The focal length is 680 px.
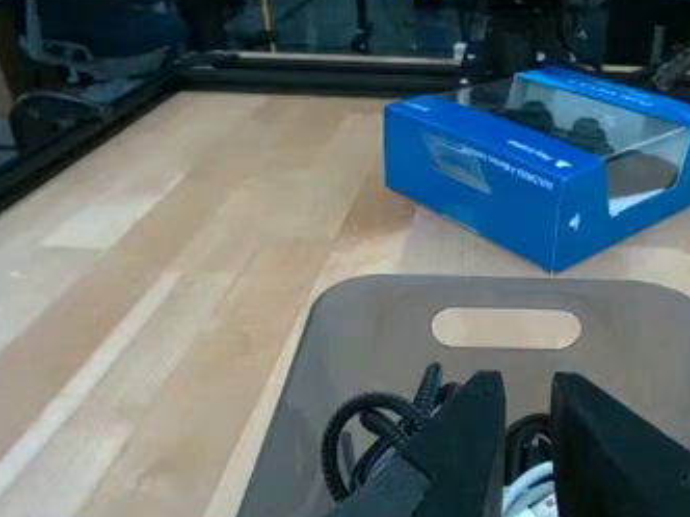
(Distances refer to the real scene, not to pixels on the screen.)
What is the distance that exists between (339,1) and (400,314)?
144.43 inches

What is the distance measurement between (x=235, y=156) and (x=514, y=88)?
24.3 centimetres

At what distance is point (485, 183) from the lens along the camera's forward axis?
0.427 m

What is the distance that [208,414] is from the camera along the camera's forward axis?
0.321 metres

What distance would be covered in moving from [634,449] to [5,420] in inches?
12.63

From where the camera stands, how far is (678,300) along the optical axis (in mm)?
233

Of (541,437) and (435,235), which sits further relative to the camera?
(435,235)

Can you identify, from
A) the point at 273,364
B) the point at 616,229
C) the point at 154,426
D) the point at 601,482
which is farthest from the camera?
the point at 616,229

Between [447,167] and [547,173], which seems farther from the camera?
[447,167]

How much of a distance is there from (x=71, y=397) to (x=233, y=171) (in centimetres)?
27.7

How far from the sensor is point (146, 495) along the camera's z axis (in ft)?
0.923

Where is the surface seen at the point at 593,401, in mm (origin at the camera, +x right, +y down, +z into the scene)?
(33, 19, 86)

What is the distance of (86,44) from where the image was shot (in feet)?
9.913

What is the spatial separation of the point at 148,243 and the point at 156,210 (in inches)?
1.92

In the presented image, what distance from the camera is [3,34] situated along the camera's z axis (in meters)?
3.210

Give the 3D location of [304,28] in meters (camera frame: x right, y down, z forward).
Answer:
(-0.198, -1.227, 3.726)

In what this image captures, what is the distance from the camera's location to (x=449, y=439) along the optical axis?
7.7 cm

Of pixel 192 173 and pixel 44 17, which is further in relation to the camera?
pixel 44 17

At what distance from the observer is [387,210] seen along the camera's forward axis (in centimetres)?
49.4

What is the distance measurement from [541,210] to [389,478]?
0.347m

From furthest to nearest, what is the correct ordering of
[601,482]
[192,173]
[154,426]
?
[192,173] > [154,426] > [601,482]

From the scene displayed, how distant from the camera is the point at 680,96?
681 millimetres

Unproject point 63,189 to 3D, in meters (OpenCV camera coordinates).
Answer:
(-0.209, -0.051, 0.556)
